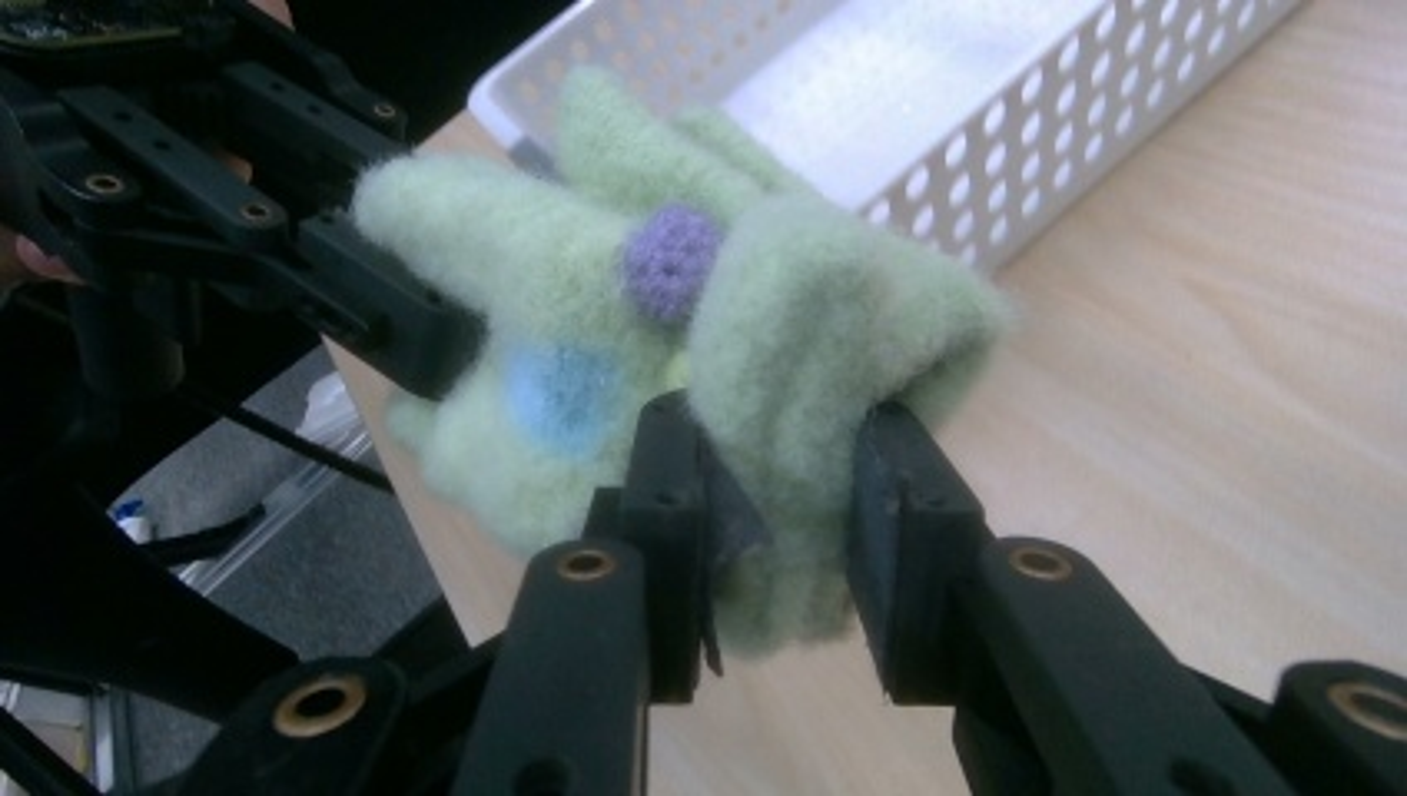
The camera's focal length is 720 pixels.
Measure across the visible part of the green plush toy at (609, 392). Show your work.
Physical span ≈ 8.1 cm
Opposite edges: (527, 551), (744, 133)
Apparent span = √((744 - 527)² + (551 - 133)²) = 471 px
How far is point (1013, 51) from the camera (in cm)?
32.0
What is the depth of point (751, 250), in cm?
8.5
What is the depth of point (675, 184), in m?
0.102
